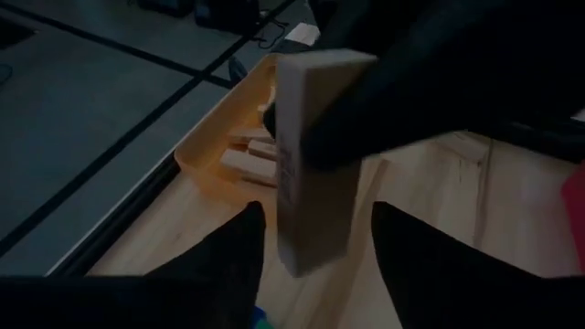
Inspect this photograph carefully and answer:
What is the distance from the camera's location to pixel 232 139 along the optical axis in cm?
43.4

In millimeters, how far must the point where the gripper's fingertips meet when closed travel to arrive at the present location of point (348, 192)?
18

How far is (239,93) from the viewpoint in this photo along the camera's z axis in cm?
44.4

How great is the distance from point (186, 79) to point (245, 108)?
1636 mm

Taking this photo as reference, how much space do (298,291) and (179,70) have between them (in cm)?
195.9

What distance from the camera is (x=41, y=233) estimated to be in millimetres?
1257

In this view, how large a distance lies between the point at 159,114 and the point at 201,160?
4.858 ft

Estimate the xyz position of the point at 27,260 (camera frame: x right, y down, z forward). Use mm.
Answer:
(-1081, 377, 1187)

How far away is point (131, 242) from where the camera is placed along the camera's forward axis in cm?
35.7

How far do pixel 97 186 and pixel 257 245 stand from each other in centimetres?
161.2

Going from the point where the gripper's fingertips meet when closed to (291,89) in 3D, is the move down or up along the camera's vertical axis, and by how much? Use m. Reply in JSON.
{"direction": "up", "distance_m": 0.039}

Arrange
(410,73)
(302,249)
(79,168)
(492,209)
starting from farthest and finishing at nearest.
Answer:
1. (79,168)
2. (492,209)
3. (302,249)
4. (410,73)

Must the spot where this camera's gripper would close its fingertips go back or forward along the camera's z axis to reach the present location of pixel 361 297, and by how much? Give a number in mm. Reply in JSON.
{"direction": "forward", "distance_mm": 207}

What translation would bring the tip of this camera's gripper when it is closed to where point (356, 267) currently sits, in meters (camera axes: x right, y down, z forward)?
(0.061, 0.095, 0.227)

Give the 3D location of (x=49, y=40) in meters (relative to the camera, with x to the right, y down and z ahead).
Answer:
(-1.841, -0.950, 2.202)

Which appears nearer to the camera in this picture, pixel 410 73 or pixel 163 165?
pixel 410 73

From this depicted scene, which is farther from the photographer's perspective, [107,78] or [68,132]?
[107,78]

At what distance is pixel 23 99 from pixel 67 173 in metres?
0.78

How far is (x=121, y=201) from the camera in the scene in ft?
1.23

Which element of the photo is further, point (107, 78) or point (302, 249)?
point (107, 78)

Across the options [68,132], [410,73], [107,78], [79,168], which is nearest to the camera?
[410,73]

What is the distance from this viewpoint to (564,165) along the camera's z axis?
0.42m

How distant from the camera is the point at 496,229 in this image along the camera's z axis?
1.186 ft

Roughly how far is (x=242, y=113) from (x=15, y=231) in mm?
1428

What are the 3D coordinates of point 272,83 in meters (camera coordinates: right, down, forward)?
(-0.037, -0.143, 0.507)

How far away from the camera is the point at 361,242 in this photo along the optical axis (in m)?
0.35

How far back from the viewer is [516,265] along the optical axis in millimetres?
335
